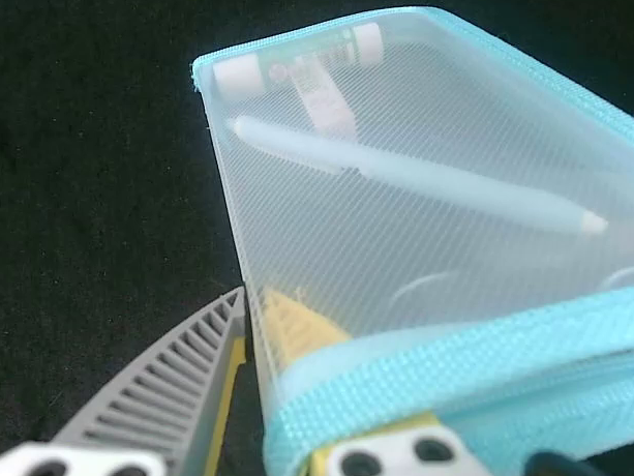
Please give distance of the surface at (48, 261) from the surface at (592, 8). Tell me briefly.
Just about 0.325 metres.
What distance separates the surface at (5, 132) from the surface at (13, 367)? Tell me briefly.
Around 0.123 metres.
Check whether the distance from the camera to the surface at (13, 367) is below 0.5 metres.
yes
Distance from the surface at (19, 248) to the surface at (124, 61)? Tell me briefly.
~0.119 metres
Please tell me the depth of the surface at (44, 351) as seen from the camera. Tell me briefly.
About 0.235 metres.
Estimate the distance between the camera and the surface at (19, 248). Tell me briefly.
0.238 metres, roughly.
